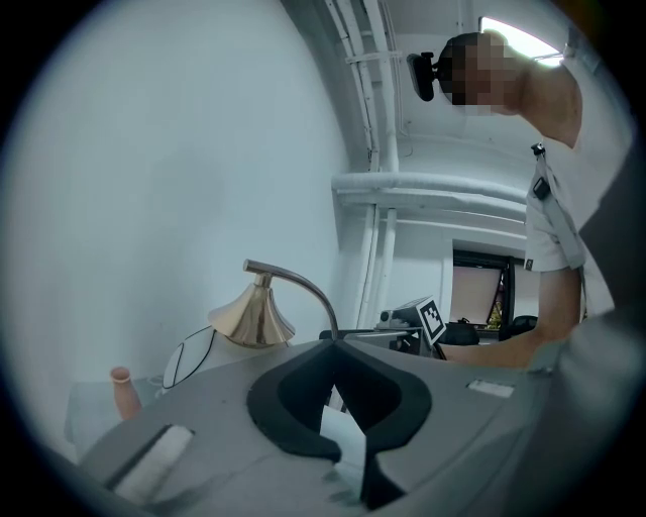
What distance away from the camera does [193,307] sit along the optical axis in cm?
37.1

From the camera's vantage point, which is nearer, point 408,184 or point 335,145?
point 408,184

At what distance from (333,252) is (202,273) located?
1.141 metres

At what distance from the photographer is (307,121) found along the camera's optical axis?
78.2cm

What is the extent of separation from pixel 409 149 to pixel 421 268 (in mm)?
1396

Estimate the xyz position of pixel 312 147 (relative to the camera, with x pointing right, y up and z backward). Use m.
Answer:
(-0.083, 0.736, -0.881)

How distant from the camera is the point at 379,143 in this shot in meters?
1.419

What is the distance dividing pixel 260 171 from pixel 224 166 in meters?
0.175

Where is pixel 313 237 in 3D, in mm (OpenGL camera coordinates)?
(-80, 144, -1050)

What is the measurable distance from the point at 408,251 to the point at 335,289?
31.14 inches

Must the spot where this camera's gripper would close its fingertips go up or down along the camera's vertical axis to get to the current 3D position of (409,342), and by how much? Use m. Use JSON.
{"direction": "down", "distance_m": 0.066}

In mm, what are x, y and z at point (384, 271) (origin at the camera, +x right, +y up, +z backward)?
(484, -104, -1194)

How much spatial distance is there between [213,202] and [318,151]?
0.862 meters

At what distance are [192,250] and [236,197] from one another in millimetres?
242

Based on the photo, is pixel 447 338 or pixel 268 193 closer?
pixel 268 193

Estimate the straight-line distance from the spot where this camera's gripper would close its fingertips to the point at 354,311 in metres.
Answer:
1.167

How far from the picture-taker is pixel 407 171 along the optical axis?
4.620ft

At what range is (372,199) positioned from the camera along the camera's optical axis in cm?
130.0

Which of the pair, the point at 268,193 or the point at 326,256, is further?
the point at 326,256

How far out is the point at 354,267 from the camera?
1503mm

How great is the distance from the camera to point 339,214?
1.489 metres

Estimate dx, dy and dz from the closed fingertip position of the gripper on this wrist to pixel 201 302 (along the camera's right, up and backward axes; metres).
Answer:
(-0.400, -0.087, -0.287)

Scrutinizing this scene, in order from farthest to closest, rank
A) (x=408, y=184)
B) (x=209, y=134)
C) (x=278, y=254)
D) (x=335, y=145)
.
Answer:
(x=335, y=145) > (x=408, y=184) > (x=278, y=254) > (x=209, y=134)

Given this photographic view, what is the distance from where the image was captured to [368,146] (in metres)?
1.422

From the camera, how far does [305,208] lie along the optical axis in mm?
909

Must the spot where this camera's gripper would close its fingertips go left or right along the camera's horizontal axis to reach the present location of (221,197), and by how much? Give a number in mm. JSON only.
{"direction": "left", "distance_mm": 350}

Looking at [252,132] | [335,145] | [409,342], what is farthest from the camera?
[335,145]
